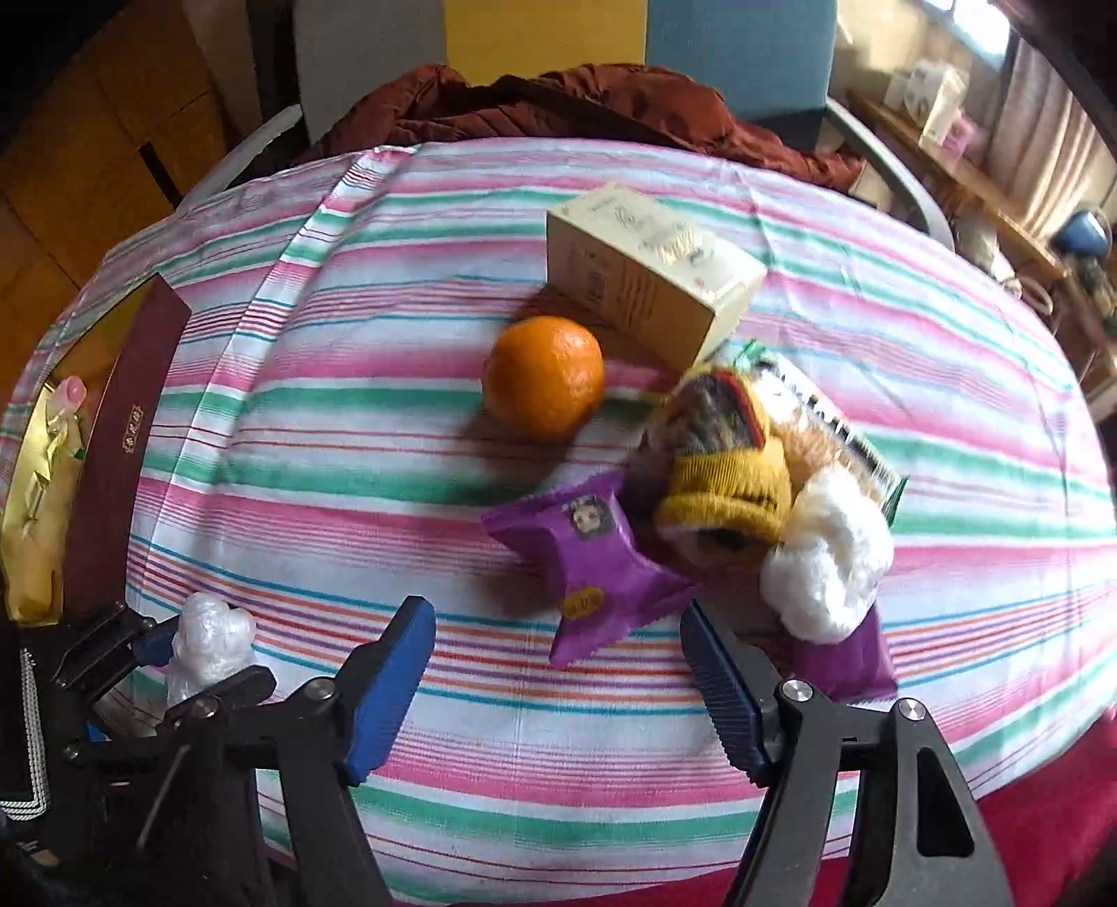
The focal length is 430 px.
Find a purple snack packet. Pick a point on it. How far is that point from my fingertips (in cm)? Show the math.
Where the fingertips would meet: pixel (559, 607), depth ≈ 12.9 cm
Purple snack packet: pixel (607, 590), depth ≈ 13.3 cm
Forward = object depth − fingertip depth = 13.3 − 12.9 = 0.4 cm
Right of the fingertips ≈ 1.5 cm
Down from the fingertips ≈ -0.4 cm
Straight-line distance = √(forward² + right² + down²) = √(0.4² + 1.5² + (-0.4)²) = 1.6 cm
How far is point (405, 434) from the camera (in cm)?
18.8
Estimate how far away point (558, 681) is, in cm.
15.0
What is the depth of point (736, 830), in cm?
12.3
